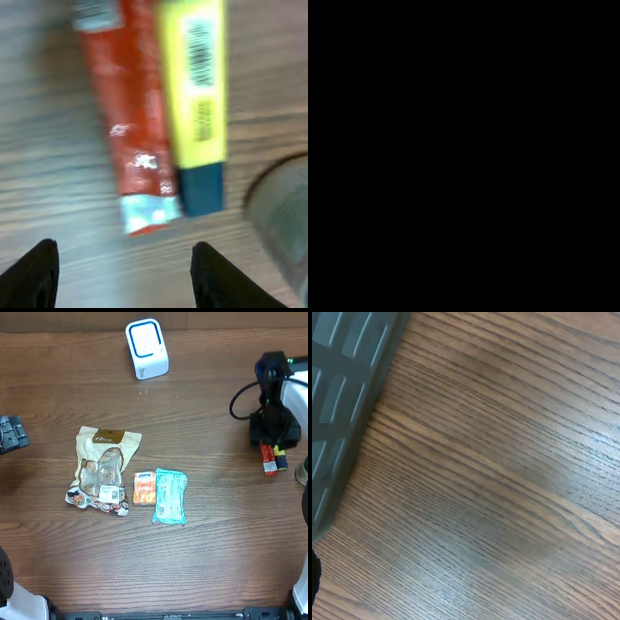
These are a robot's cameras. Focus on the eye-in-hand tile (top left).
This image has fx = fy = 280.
1. Relative to the hand, does the yellow box @ (199,85) fall on the left or right?
Right.
2. hand lined up w/ the red packet @ (134,111) to within 20 mm? (Y/N)
N.
